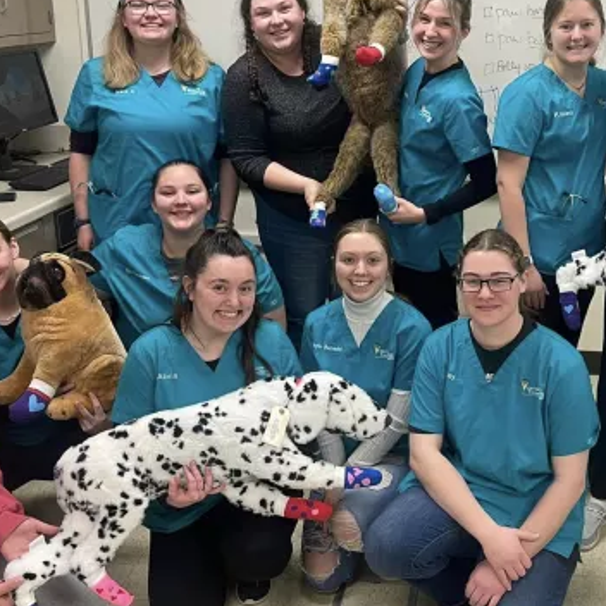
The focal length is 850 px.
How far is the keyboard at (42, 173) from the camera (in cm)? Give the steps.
Opposite edges: (9, 185), (69, 167)
Real size ≈ 23.6 cm
Apparent size = √((69 - 9)² + (185 - 167)²) = 63 px
Distance from the camera = focal length · real size / apparent size = 850 · 23.6 / 63 = 318.4 cm
